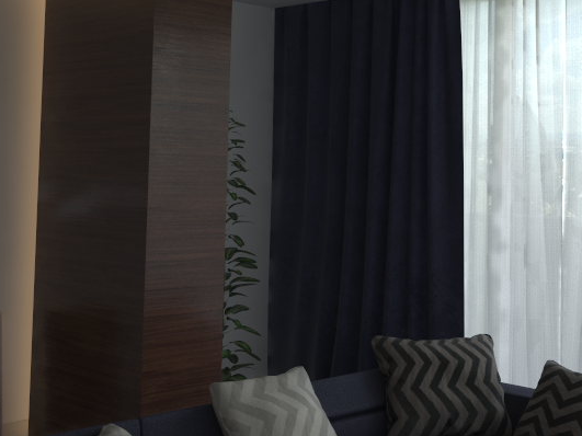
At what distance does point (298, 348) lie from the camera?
6.27 meters

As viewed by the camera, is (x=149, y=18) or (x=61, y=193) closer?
(x=149, y=18)

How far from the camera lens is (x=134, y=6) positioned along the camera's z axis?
469cm

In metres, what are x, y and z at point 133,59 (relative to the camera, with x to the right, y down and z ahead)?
(-0.75, -0.76, 4.69)

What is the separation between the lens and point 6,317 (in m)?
5.45

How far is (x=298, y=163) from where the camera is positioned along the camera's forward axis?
20.6ft

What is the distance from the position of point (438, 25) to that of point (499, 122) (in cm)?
68

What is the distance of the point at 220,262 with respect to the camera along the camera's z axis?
4.91 meters

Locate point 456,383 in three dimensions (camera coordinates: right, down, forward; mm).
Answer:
(723, 721, 4254)

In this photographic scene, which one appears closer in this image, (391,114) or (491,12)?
(491,12)

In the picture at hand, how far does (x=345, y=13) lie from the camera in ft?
19.4

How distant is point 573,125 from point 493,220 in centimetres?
70

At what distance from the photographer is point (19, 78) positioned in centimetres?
540

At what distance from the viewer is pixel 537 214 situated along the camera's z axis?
5.00 meters

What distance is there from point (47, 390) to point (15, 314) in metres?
0.47

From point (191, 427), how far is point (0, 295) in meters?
2.16

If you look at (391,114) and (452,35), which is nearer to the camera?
(452,35)

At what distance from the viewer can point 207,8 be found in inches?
187

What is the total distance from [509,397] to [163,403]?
1.61 meters

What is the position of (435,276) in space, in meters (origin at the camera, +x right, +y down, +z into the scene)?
(0.81, 0.33, 5.40)

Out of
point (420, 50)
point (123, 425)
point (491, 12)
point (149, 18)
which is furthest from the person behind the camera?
point (420, 50)

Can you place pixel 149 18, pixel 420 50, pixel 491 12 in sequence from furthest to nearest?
pixel 420 50, pixel 491 12, pixel 149 18

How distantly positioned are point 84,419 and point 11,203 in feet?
4.08
